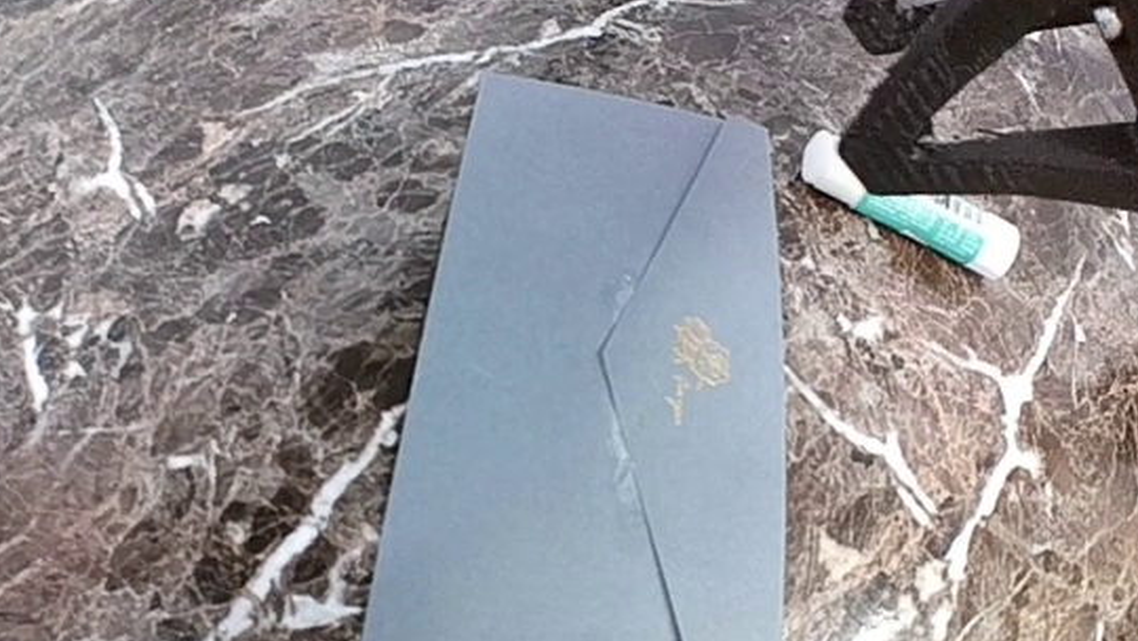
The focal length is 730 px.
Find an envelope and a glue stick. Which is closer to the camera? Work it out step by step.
Envelope: at (582, 536), depth ≈ 18.3 cm
Glue stick: at (953, 226), depth ≈ 22.5 cm
Compare the depths: 18.3 < 22.5
Answer: envelope
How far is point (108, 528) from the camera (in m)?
0.172
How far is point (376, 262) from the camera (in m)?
0.217
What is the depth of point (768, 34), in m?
0.289
